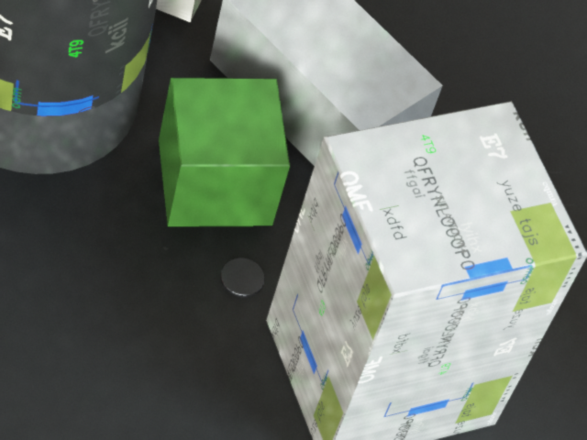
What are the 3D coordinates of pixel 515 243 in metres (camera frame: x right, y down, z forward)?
(0.076, 0.008, 0.665)

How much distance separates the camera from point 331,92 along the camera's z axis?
795 mm

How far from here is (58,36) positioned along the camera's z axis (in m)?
0.728

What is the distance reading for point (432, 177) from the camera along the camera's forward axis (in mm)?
675

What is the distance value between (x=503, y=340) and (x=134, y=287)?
0.522 ft

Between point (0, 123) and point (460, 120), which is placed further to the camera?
point (0, 123)

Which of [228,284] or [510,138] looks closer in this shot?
[510,138]

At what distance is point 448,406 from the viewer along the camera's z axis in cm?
73.9

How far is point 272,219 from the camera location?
2.633 ft

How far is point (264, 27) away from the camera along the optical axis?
808 millimetres

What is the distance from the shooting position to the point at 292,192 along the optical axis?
0.818 metres

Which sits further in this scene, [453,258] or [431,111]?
[431,111]

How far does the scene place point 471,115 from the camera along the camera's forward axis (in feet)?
2.275

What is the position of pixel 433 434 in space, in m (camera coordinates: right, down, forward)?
(0.055, 0.084, 0.758)

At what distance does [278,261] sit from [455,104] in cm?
12.1

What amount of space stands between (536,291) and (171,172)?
0.176m

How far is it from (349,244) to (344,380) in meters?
0.060
